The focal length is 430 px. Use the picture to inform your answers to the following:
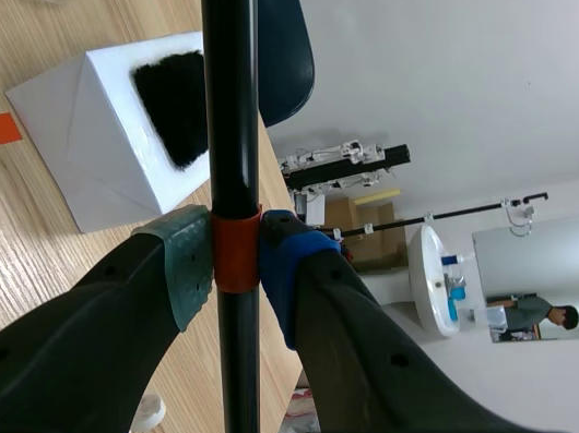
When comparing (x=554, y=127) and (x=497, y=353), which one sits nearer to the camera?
(x=554, y=127)

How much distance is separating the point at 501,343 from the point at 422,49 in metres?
1.53

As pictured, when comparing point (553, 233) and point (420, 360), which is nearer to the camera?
point (420, 360)

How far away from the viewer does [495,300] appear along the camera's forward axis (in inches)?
88.25

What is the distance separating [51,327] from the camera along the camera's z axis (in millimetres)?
64

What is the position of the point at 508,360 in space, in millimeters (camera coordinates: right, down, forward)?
(1085, 715, 2143)

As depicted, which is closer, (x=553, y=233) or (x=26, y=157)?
(x=26, y=157)

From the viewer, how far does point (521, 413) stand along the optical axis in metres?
2.06

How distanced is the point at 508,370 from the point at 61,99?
238.4cm

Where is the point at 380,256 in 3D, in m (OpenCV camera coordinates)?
(0.500, 0.222, 2.377)

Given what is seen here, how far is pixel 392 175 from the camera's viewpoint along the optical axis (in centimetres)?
225.1

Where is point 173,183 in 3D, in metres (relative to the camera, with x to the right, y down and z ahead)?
(-0.081, -0.023, 0.295)

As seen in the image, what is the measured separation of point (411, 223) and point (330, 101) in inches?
23.58

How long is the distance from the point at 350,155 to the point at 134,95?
1.69 m

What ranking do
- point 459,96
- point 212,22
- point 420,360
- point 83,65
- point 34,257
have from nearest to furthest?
point 420,360 < point 212,22 < point 83,65 < point 34,257 < point 459,96

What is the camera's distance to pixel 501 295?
7.332ft

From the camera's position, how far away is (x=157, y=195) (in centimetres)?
28.0

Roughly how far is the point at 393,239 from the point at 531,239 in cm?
69.0

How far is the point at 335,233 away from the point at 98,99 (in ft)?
5.94

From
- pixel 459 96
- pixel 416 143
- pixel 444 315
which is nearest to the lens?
pixel 459 96

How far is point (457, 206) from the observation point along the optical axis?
2.44 metres

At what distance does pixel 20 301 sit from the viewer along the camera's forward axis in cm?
26.3

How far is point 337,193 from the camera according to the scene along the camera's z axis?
7.672ft
